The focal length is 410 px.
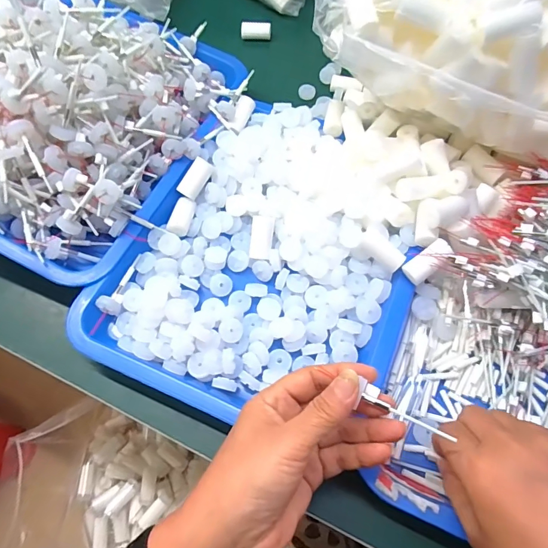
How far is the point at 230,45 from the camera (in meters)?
0.583

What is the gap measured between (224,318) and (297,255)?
0.088 metres

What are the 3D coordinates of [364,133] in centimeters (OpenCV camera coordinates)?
(9.0, -14.0, 40.9)

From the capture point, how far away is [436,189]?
0.355 meters

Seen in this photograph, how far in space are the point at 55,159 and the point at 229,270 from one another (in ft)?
0.589

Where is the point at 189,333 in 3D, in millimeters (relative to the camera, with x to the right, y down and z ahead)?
(-70, 49, 337)

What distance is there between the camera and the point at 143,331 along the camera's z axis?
34.4 centimetres

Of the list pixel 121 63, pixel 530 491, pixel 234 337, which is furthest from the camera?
pixel 121 63

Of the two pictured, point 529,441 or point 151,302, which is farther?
point 151,302

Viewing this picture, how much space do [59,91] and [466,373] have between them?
1.353 feet

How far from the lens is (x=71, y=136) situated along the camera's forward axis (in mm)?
353

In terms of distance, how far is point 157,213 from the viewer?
0.397 meters

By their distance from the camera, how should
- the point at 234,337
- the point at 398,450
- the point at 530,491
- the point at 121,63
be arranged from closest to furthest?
the point at 530,491
the point at 398,450
the point at 234,337
the point at 121,63

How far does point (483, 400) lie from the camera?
1.076 feet

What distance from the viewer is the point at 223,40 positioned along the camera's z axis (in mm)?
579

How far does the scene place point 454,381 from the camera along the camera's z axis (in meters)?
0.338

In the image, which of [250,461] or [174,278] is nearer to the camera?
[250,461]

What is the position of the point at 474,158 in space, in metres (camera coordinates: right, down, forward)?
(0.194, -0.112, 0.396)

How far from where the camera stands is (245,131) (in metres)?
0.440

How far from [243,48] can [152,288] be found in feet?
1.360

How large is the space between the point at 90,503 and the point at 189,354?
41.1 cm

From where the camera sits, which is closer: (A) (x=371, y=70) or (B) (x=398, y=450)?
(B) (x=398, y=450)

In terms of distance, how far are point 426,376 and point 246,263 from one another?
0.615ft
